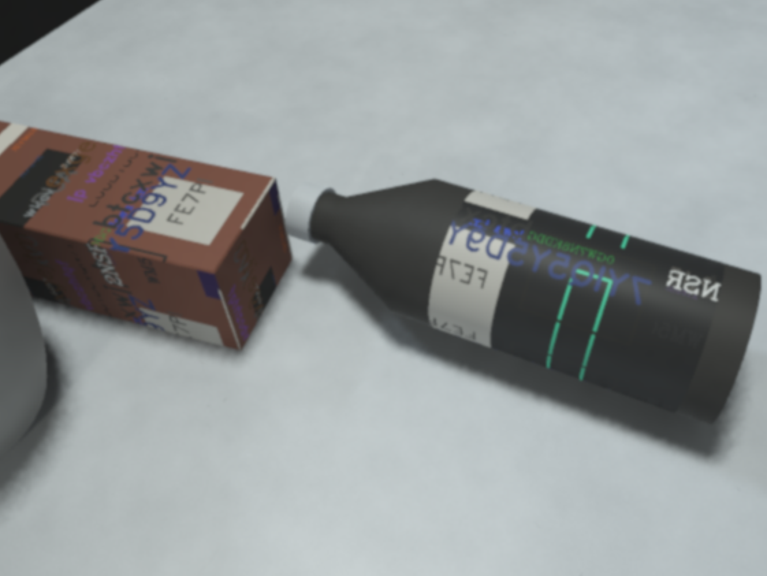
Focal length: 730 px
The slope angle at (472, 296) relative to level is 62 deg.
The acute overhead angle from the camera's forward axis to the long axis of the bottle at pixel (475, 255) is 60 deg.
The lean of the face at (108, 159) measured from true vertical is 90 deg.
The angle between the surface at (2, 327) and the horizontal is 87 deg.
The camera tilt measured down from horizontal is 51 deg.
